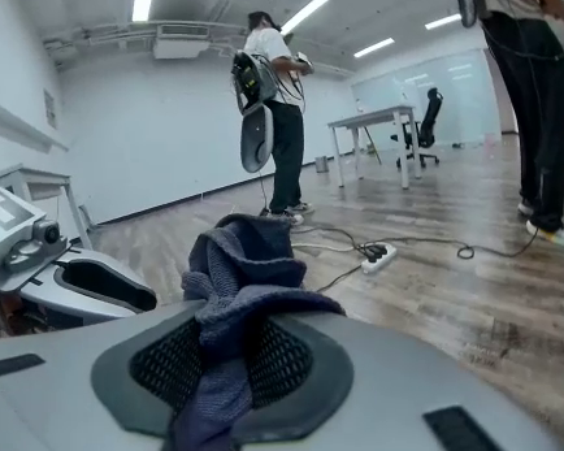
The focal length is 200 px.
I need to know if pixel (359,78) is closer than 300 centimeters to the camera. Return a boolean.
false
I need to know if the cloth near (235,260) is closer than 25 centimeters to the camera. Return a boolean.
true
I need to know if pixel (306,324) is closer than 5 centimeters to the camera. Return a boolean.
false
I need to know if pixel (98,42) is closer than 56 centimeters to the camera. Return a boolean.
false
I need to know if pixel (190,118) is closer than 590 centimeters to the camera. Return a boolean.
true
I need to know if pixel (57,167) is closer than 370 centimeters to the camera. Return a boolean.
true
